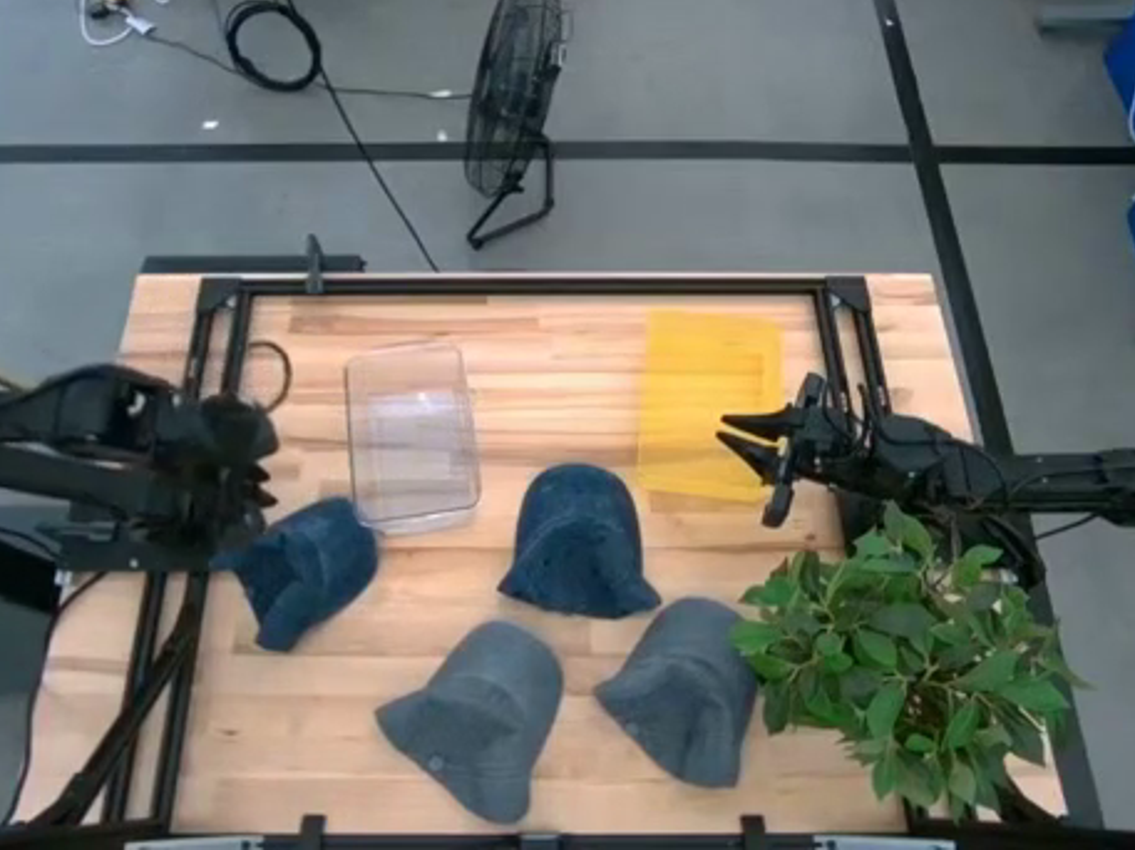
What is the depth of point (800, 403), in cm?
92.6
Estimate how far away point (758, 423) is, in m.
0.91
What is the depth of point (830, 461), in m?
0.82
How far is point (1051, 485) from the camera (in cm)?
83.8
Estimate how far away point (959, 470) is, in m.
0.85
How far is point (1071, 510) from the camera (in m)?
0.90
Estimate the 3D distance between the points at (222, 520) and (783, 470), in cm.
60.8
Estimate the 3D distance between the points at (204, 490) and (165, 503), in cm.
11.2
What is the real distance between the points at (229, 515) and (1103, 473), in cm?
91.7
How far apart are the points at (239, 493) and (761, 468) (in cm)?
57.8
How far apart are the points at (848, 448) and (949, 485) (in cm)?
10.9
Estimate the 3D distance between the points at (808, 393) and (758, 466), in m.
0.10
